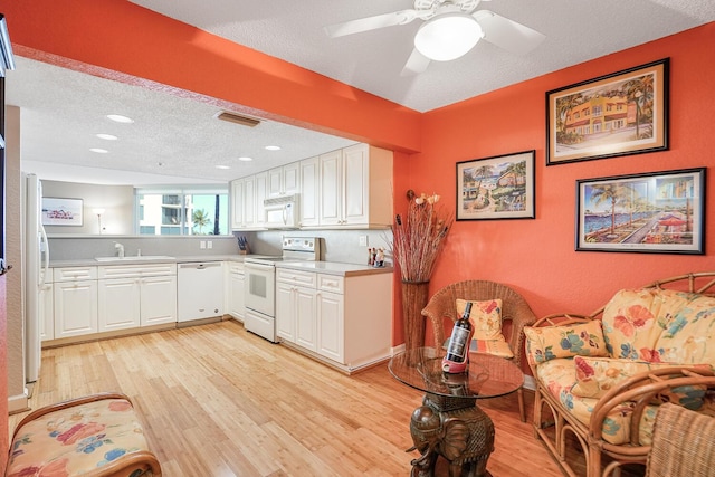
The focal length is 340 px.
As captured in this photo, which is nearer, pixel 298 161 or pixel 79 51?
pixel 79 51

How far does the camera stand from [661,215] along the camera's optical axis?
82.4 inches

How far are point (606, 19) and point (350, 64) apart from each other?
1.52 meters

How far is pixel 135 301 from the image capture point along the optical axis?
4184mm

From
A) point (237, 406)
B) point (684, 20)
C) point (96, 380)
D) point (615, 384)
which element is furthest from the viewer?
point (96, 380)

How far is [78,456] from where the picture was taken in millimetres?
1178

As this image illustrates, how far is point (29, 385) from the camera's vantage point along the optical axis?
9.21ft

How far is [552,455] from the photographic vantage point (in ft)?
6.26

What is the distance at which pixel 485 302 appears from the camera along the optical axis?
2.73 m

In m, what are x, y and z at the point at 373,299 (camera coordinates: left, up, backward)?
(-0.16, -0.59, -3.27)

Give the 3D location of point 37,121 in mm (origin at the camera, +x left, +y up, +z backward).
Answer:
(2737, 1003, -2889)

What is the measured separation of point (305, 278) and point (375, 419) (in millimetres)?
1555

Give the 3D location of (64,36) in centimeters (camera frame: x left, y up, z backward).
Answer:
(138, 95, -159)

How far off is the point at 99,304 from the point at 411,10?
4.45m

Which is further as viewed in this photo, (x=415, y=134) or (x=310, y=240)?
(x=310, y=240)

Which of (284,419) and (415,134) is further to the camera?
(415,134)

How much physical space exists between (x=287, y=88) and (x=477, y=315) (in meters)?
2.22

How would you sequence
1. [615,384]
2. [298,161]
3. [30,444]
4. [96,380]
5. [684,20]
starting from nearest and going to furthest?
[30,444] → [615,384] → [684,20] → [96,380] → [298,161]

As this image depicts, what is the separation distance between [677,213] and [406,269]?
191 centimetres

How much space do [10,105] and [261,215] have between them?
271 centimetres

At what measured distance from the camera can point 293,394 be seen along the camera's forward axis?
8.79 ft

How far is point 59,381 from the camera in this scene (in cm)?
292

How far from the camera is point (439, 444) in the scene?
161 centimetres
